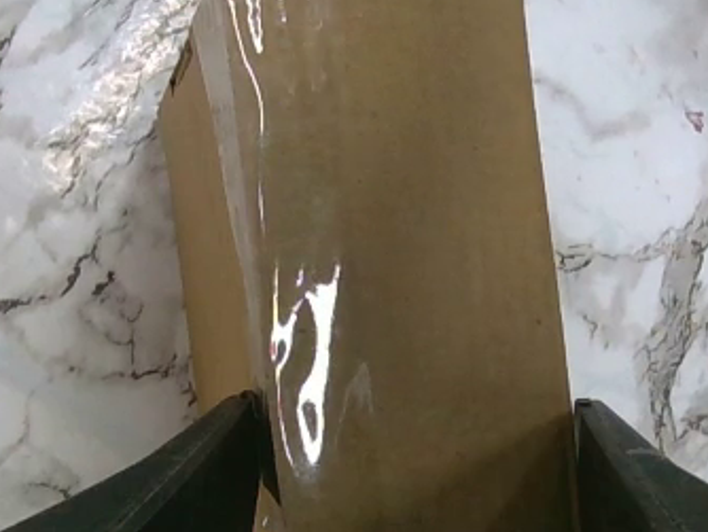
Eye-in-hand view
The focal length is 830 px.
In this photo, does pixel <571, 484> lie less than 5.2 cm from the point the shot was taken from? Yes or no?
Answer:
no
From this vantage point, how far off is pixel <170, 316>?
Answer:
20.7 cm, roughly.
Which is the far one, pixel <431, 490> or pixel <43, 213>?
Answer:
I'd go with pixel <43, 213>.
Give an estimate of the distance between pixel <431, 490> and pixel <160, 335>.
Answer:
Best guess: 10.5 cm.
Between pixel <683, 1> and pixel <571, 484>, how far is it?
Answer:
Approximately 20.3 cm.
